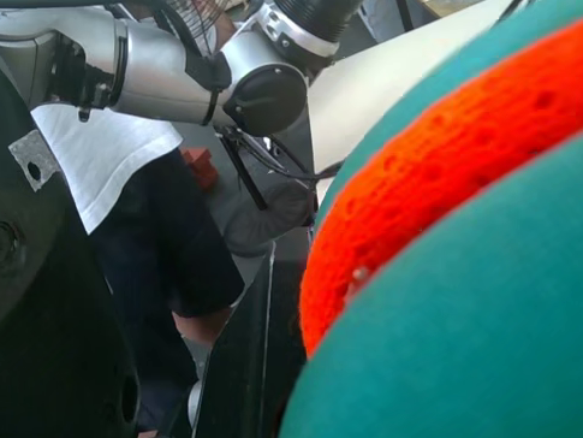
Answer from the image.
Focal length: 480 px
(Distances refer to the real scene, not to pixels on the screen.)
How far is the point at x=344, y=363 to the point at x=507, y=391?
About 1.9 centimeters.
Is the point at x=507, y=391 further away from the camera than the point at x=298, y=36?
no
Please compare the point at x=467, y=388 and the point at x=55, y=170 and say which is nearer to the camera.
The point at x=467, y=388 is the nearer one.
How far into the scene is the point at x=225, y=47, counting from the camera?
About 34.8 centimeters from the camera.
what depth is the point at x=543, y=302 at
About 4.8 centimeters.
